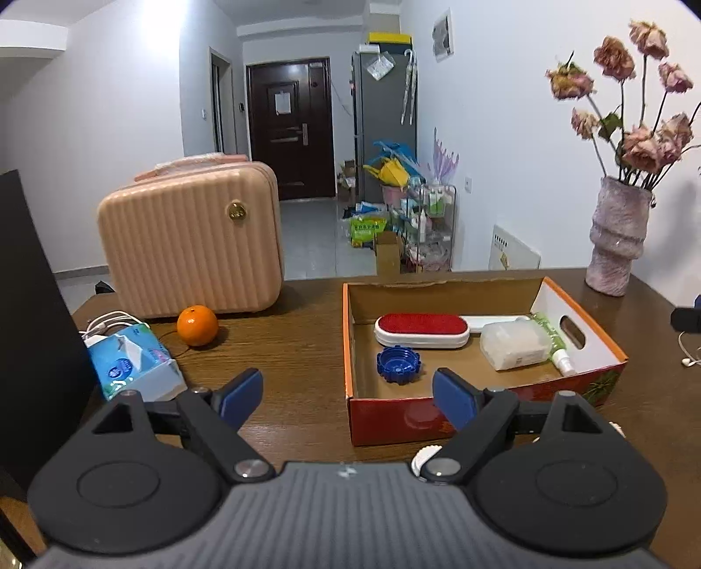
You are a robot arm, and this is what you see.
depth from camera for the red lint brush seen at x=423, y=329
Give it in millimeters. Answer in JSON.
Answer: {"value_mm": 428}
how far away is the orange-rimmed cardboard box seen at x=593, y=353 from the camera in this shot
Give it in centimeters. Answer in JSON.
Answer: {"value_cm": 33.3}
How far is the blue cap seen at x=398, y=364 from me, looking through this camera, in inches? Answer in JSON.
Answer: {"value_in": 15.1}
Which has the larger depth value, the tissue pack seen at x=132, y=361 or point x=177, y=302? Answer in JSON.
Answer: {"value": "point x=177, y=302"}
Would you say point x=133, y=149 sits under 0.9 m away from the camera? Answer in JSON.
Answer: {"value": false}
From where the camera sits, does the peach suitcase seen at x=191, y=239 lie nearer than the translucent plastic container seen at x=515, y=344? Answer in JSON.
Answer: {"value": false}
